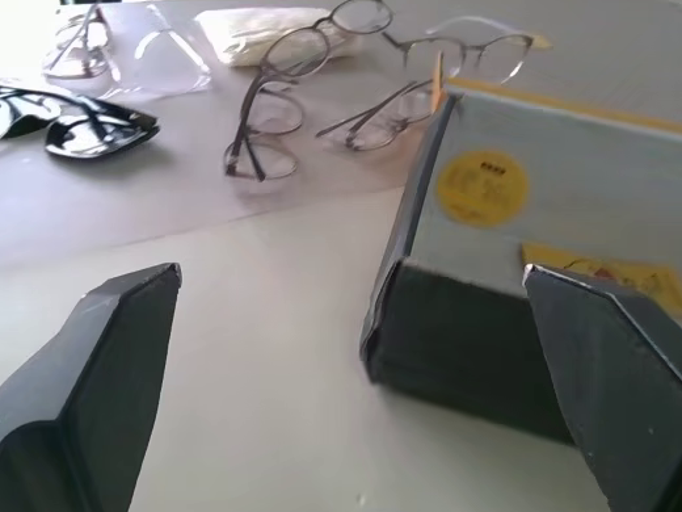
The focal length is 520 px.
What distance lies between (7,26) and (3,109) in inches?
5.63

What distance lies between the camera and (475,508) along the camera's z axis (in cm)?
16.4

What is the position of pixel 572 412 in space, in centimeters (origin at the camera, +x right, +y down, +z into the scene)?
(3.9, 2.6, 8.8)

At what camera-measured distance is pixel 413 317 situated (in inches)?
6.70

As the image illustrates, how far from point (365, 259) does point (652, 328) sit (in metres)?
0.175

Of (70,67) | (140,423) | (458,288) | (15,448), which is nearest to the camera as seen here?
(15,448)

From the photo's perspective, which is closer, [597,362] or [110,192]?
[597,362]

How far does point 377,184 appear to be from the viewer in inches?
11.48

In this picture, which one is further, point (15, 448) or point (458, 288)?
point (458, 288)

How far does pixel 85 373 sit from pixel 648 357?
72 mm

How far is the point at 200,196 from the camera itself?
0.269 m

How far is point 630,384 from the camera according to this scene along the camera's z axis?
0.240 feet

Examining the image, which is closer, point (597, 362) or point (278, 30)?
point (597, 362)

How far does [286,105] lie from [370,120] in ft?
0.188

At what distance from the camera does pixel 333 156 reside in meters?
0.310

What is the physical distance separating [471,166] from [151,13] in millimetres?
336

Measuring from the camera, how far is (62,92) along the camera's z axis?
0.988 feet

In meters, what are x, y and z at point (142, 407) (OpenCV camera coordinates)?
(-0.031, 0.024, 0.080)

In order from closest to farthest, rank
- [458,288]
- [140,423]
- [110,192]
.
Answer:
1. [140,423]
2. [458,288]
3. [110,192]

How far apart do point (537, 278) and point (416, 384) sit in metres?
0.096

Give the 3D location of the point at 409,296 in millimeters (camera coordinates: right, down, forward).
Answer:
(22, 13, 165)

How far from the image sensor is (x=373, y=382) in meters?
0.198

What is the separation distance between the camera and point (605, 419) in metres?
0.079
